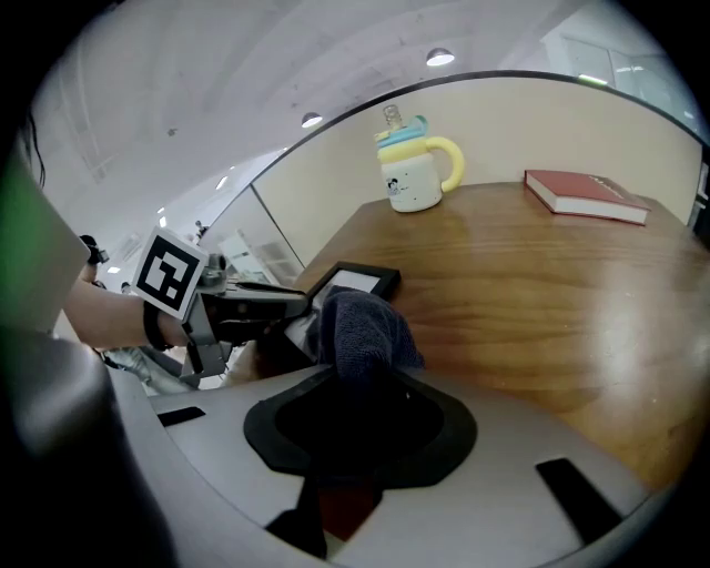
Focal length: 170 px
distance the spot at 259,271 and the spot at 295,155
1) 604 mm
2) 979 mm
1)
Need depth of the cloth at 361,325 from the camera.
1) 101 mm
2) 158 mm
1)
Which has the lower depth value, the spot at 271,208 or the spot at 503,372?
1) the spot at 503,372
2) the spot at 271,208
1)
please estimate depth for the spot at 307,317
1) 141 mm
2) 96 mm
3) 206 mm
3)
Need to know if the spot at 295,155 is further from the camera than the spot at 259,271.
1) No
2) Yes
1)
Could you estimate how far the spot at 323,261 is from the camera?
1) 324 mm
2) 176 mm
1)
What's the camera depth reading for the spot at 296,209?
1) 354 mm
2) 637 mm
2)
